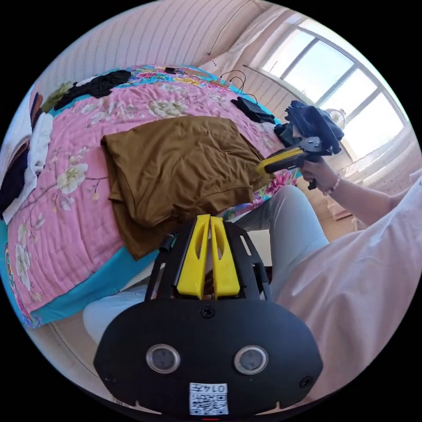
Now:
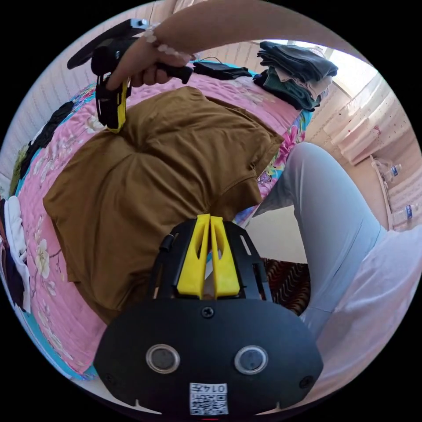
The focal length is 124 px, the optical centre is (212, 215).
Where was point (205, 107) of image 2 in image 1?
[237, 141]
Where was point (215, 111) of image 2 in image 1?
[242, 147]
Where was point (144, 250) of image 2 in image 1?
[183, 200]
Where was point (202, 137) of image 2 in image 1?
[231, 159]
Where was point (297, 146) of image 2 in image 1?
[285, 186]
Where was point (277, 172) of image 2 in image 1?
[265, 196]
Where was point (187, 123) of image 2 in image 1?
[224, 148]
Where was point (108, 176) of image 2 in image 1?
[170, 152]
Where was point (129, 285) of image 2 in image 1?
[165, 216]
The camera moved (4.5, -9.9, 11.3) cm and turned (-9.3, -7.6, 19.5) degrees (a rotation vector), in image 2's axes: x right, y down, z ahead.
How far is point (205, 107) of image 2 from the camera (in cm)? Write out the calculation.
Same point in image 1: (237, 141)
Lens distortion: too large to triangulate
Depth by eye ~ 20.5 cm
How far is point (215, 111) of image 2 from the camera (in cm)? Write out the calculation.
Same point in image 1: (242, 147)
Lens distortion: too large to triangulate
Depth by eye ~ 20.6 cm
